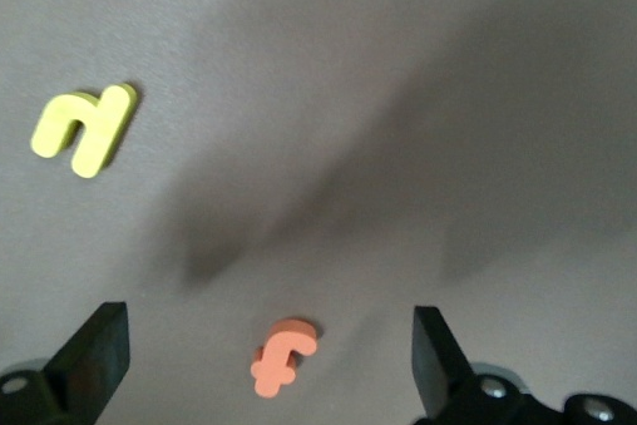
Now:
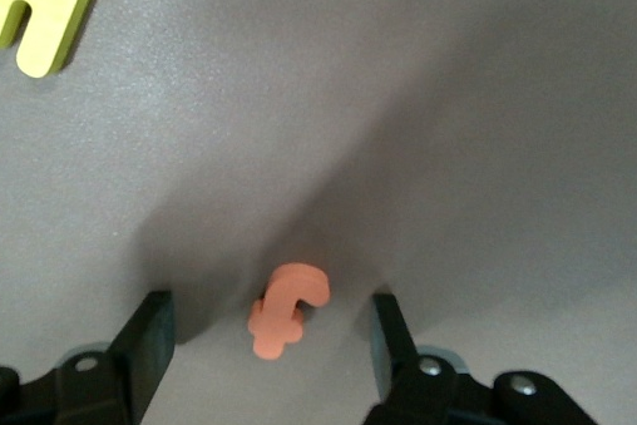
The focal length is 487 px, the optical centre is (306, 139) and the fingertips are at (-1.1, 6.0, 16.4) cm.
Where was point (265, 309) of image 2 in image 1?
[265, 358]
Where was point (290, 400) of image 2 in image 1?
out of view
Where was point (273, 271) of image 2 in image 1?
[271, 327]
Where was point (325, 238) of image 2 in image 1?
[314, 295]
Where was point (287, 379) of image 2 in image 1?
[282, 412]
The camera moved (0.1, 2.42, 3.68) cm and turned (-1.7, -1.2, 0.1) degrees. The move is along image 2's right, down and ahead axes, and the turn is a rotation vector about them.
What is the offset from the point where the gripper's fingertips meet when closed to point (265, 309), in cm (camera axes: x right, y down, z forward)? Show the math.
Same point in image 1: (265, 358)
Lens distortion: small
With the camera's turn undone = (265, 358) rotated by (1.7, 1.2, -0.1) degrees = (276, 341)
Disparity in y = 341 - 309 = 32 px
Pixels from centre = 341 - 139 = 202 px
Depth = (focal length * move down - pixels from centre * move ahead) / disparity = (487 * 2.42 - 202 * 3.68) / 32 = (1178.54 - 743.36) / 32 = 435.18 / 32 = 13.6 cm
Right of the camera = (x - centre x) * depth / focal length = (265 - 306) * 13.6 / 487 = -1.1 cm
Down from the camera = (y - centre y) * depth / focal length = (309 - 139) * 13.6 / 487 = 4.7 cm
Offset = (right, down, depth) - fingertips = (-1.1, 4.7, 13.6) - (-1.1, 6.0, 16.4) = (0.0, -1.3, -2.8) cm
Between the fingers? maybe
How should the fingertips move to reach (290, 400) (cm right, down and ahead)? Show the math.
Same point in image 1: out of view, so can't triangulate
Estimated depth: about 15.8 cm
Right of the camera = (x - centre x) * depth / focal length = (290 - 306) * 15.8 / 487 = -0.5 cm
Down from the camera = (y - centre y) * depth / focal length = (400 - 139) * 15.8 / 487 = 8.5 cm
Offset = (right, down, depth) - fingertips = (-0.5, 8.5, 15.8) - (-1.1, 6.0, 16.4) = (0.6, 2.5, -0.6) cm
Between the fingers? no
